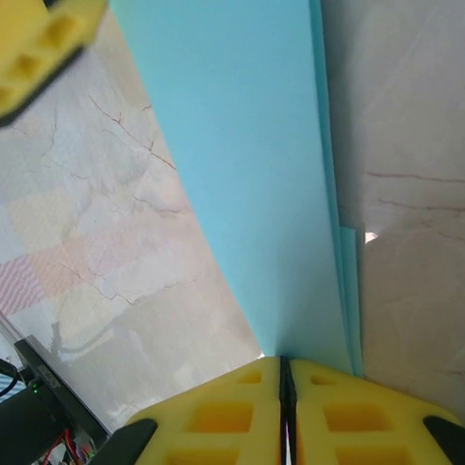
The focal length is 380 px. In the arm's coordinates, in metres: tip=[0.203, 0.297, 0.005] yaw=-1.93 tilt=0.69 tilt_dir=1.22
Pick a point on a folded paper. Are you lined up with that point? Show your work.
Folded paper: at (250, 174)
Going straight down, the gripper lands at: (293, 373)
Gap right in the picture ~ -0.009 m
Gap up in the picture ~ 0.050 m
Picture right, in the arm's axes = (cos(yaw), sin(yaw)) = (cos(-1.93), sin(-1.93)) = (-0.352, -0.936)
Picture up, in the arm's axes = (-sin(yaw), cos(yaw)) = (0.936, -0.352)
Move = gap right * picture right + gap up * picture up = -0.009 * (-0.352, -0.936) + 0.050 * (0.936, -0.352) = (0.050, -0.009) m
Goal = tip + move = (0.203, 0.297) + (0.050, -0.009) = (0.253, 0.288) m
Length of the move = sqrt(0.050**2 + (-0.009)**2) = 0.051 m
Lined up (within 0.02 m)? 0.051 >= 0.02, so no
